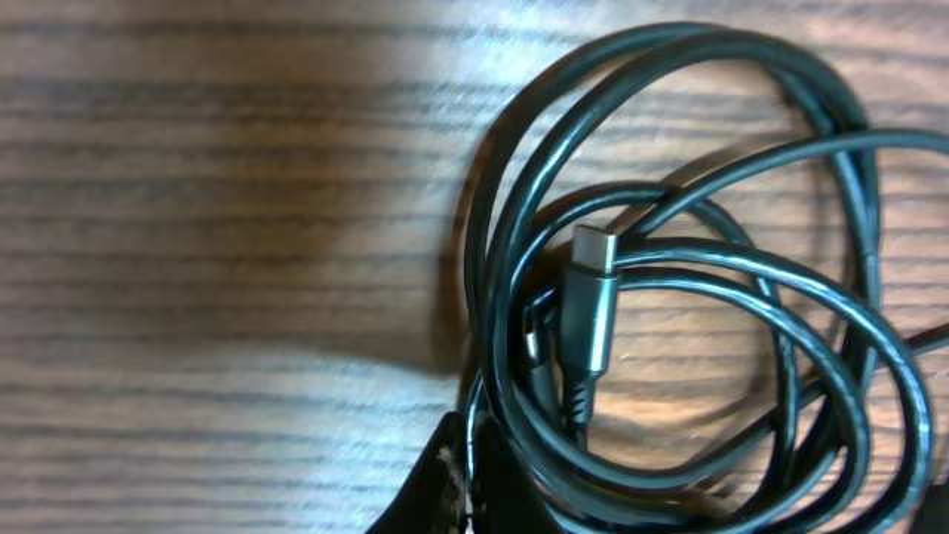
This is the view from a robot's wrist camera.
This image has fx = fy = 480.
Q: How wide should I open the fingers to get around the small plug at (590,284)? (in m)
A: 0.010m
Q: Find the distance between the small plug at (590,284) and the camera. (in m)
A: 0.093m
